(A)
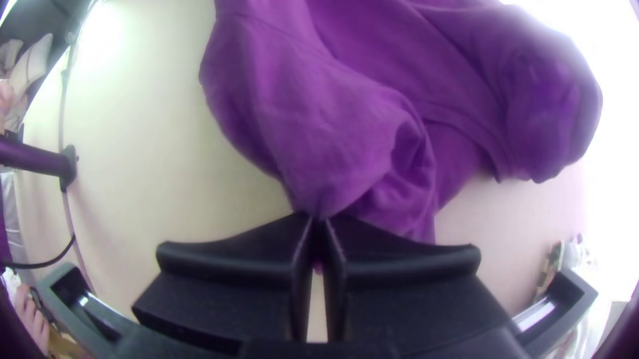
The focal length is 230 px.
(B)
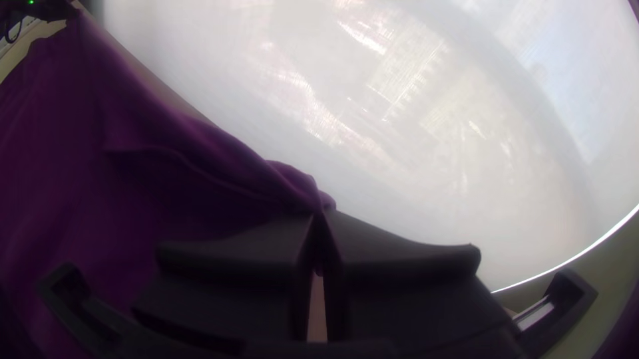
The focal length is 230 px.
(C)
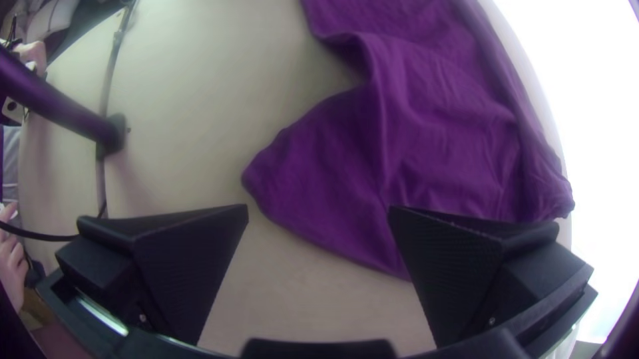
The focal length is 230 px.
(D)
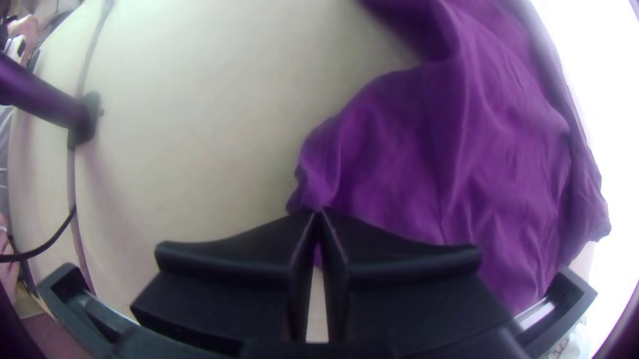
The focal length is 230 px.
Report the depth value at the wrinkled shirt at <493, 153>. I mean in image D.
13.7 cm.
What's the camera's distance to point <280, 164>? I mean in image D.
13.1 cm.
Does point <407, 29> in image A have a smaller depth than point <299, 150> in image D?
No.
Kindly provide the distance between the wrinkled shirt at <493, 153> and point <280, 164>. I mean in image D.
15.5 cm.
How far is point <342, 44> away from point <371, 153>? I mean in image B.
17.6 cm.
